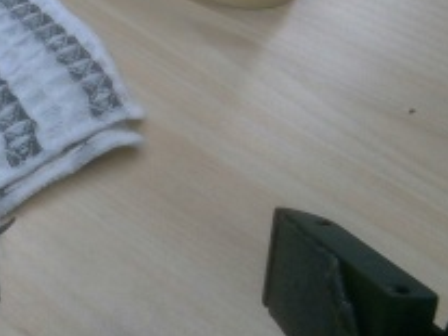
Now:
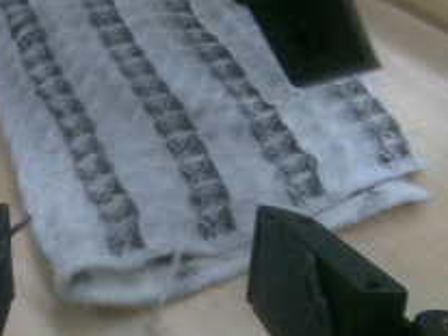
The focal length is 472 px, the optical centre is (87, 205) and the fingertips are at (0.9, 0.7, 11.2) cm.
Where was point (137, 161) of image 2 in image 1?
out of view
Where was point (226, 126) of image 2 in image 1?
out of view
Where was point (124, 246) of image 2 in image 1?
out of view
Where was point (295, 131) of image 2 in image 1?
[23, 100]
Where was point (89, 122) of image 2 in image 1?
out of view
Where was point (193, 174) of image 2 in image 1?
out of view
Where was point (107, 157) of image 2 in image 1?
out of view
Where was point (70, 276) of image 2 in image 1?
out of view
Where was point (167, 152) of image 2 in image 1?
out of view
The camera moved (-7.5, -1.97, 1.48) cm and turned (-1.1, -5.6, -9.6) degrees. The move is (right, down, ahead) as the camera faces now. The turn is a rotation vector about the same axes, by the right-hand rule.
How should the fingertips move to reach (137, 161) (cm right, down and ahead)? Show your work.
In image 1: out of view, so can't triangulate
Depth ≈ 16.0 cm
Right of the camera = (x − centre x) × depth / focal length = (137 − 87) × 16.0 / 472 = 1.7 cm
Down from the camera = (y − centre y) × depth / focal length = (161 − 205) × 16.0 / 472 = -1.5 cm
Offset = (right, down, depth) − fingertips = (1.7, -1.5, 16.0) − (0.9, 0.7, 11.2) = (0.8, -2.2, 4.8) cm
Between the fingers? no
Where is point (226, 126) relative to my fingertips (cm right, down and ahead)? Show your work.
In image 1: out of view, so can't triangulate
Depth ≈ 17.1 cm
Right of the camera = (x − centre x) × depth / focal length = (226 − 87) × 17.1 / 472 = 5.0 cm
Down from the camera = (y − centre y) × depth / focal length = (126 − 205) × 17.1 / 472 = -2.9 cm
Offset = (right, down, depth) − fingertips = (5.0, -2.9, 17.1) − (0.9, 0.7, 11.2) = (4.1, -3.6, 5.9) cm
Between the fingers? no
